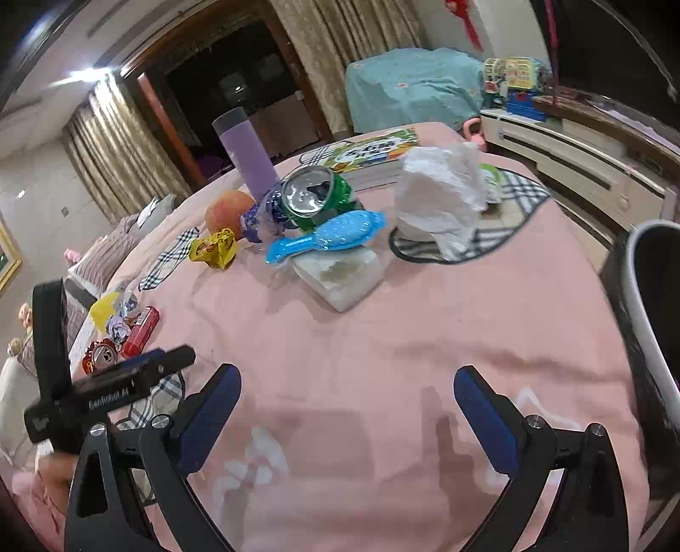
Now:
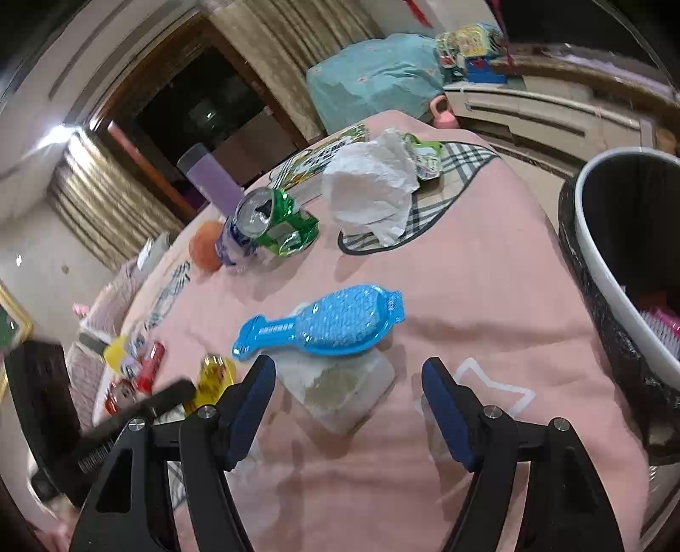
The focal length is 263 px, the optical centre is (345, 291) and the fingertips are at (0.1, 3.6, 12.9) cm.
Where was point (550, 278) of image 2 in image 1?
[599, 325]
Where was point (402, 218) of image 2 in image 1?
[465, 235]
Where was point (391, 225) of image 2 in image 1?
[453, 240]
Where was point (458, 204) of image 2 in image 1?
[519, 235]
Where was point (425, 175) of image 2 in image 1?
[489, 198]
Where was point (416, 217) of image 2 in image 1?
[477, 237]
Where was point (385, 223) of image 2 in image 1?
[447, 236]
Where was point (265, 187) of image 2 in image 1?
[321, 168]
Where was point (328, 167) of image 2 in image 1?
[404, 165]
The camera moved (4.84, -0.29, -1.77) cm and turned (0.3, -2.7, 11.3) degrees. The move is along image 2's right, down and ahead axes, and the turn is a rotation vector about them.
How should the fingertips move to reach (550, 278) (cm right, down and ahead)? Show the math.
In image 1: (599, 325)
Lens distortion: too large to triangulate
Depth by eye ≈ 11.3 cm
Right of the camera ≈ 11.4 cm
Down from the camera ≈ -0.7 cm
Offset = (right, down, depth) - fingertips = (11.4, -0.7, 11.3) - (0.1, 3.6, 12.9) = (11.3, -4.3, -1.6) cm
Would the fingertips close on that exact spot? no
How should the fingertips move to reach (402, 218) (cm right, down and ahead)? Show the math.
In image 1: (465, 235)
Lens distortion: too large to triangulate
Depth by eye ≈ 20.8 cm
Right of the camera ≈ 4.8 cm
Down from the camera ≈ -6.1 cm
Offset = (right, down, depth) - fingertips = (4.8, -6.1, 20.8) - (0.1, 3.6, 12.9) = (4.7, -9.7, 7.9) cm
Would the fingertips close on that exact spot? no
